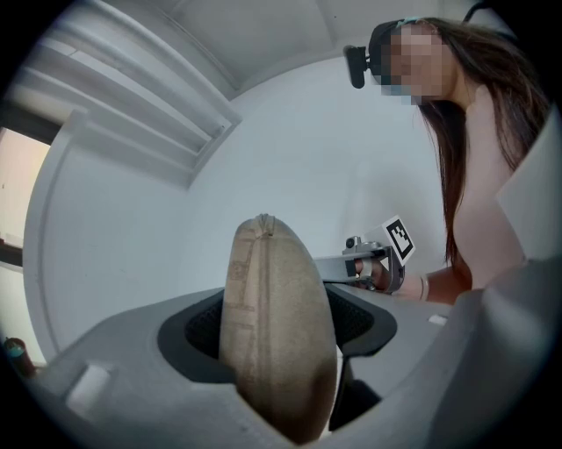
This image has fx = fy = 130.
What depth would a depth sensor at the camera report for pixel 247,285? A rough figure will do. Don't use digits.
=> Eight centimetres.
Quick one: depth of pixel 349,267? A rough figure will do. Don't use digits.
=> Fourteen centimetres.
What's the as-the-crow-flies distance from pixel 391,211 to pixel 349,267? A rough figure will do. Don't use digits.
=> Thirty-seven centimetres.
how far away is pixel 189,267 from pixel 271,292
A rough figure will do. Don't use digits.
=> One hundred centimetres.
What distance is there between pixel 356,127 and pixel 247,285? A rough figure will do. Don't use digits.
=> Seventy-one centimetres.
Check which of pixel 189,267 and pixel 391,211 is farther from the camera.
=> Pixel 189,267.
